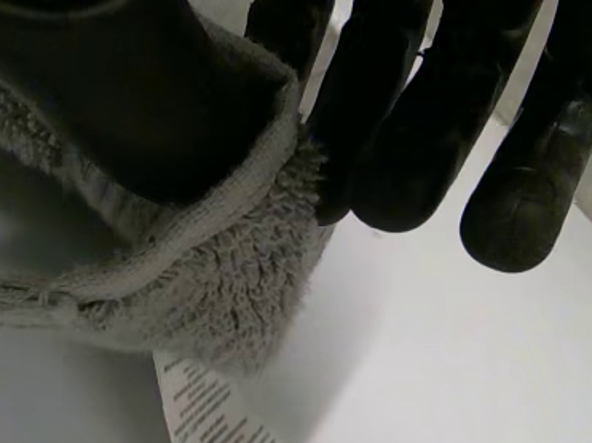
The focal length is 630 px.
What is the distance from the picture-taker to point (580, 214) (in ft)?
2.065

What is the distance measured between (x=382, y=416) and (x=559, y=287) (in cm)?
27.1

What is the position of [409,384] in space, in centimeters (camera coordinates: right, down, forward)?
(4.3, 6.2, 23.3)

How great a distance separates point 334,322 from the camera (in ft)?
0.743

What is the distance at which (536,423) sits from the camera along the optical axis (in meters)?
0.283

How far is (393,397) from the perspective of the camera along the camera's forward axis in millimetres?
222

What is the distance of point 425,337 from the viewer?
0.263m

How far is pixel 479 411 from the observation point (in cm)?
25.5

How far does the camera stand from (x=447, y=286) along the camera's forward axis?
1.019ft

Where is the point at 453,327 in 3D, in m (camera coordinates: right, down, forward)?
(0.073, 0.049, 0.287)

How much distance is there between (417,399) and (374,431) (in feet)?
0.109

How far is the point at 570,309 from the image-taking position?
16.48 inches

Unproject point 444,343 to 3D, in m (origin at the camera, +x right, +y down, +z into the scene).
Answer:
(0.065, 0.054, 0.271)

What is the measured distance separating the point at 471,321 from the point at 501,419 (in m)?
0.054

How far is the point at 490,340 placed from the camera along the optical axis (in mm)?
305
